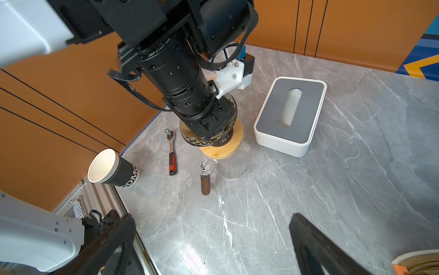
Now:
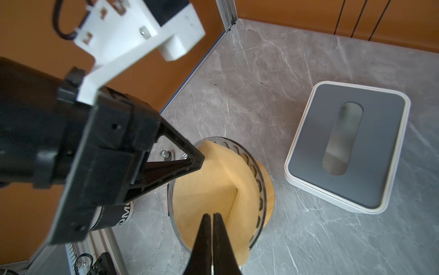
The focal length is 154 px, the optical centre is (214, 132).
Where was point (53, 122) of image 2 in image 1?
moved
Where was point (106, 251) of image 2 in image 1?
[113, 208]
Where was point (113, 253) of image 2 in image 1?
[119, 210]
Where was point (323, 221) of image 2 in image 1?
[280, 165]
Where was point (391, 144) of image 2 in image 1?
[315, 109]
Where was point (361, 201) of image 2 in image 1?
[297, 140]
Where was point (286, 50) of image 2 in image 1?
[260, 62]
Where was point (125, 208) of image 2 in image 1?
[134, 172]
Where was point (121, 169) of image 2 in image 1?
moved
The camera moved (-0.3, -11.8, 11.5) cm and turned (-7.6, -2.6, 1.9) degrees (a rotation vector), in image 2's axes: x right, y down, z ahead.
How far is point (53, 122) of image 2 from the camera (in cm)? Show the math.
Match in image 1: it moved, so can't triangulate
Estimated depth ≈ 7.3 cm
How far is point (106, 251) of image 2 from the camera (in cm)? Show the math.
Match in image 1: (113, 208)
Lens distortion: small, but non-square pixels can throw off triangulation
Estimated depth ≈ 38.9 cm
